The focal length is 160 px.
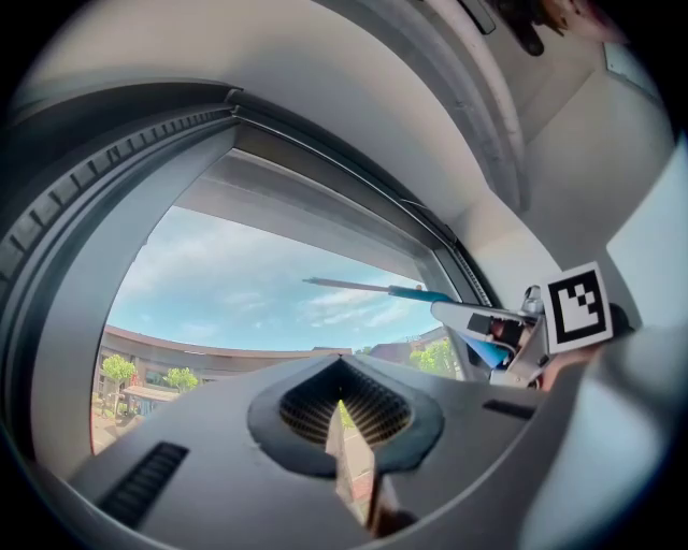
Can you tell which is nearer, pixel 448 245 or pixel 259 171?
pixel 259 171

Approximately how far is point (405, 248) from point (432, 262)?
0.524 ft

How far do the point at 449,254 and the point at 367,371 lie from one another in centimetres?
68.3

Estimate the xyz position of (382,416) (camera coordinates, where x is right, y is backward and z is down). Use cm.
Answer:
(2.2, -6.5, 7.2)

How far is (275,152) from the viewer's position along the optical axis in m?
0.274

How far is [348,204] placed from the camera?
423 millimetres

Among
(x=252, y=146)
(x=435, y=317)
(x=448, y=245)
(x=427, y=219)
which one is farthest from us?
(x=448, y=245)

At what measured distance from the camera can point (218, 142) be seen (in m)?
0.165

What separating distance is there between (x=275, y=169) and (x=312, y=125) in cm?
12.3

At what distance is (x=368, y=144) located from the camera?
0.359m

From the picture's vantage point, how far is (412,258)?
62.6 cm

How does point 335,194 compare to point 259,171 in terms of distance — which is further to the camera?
point 335,194

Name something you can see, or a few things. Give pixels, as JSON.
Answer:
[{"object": "squeegee blade", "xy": [355, 287]}]

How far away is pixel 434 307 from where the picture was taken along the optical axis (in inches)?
7.39

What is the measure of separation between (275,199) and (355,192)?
0.643ft

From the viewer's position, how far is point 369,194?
0.394 m

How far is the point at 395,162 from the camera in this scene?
1.339 ft

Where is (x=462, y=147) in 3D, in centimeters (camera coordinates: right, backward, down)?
(39.7, -36.3, -41.0)
